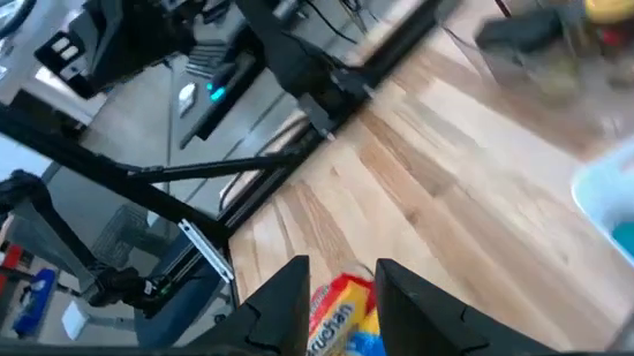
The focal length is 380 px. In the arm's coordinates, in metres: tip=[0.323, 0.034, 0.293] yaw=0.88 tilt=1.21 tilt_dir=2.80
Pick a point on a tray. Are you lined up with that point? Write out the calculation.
Tray: pixel (632, 197)
Where the gripper would land, going straight down: below the picture
Error right in the picture ≈ 0.105 m
Error up in the picture ≈ 0.158 m
Picture right, in the arm's axes = (cos(yaw), sin(yaw)) = (cos(0.88), sin(0.88)) = (0.637, 0.771)
Picture up, in the arm's axes = (-sin(yaw), cos(yaw)) = (-0.771, 0.637)
Move = error right × picture right + error up × picture up = 0.105 × (0.637, 0.771) + 0.158 × (-0.771, 0.637) = (-0.055, 0.182) m
Target = tip + move = (0.323, 0.034) + (-0.055, 0.182) = (0.268, 0.216) m
Distance to move = √((-0.055)² + 0.182²) = 0.190 m
Lined up (within 0.02 m)? 0.190 ≥ 0.02, so no
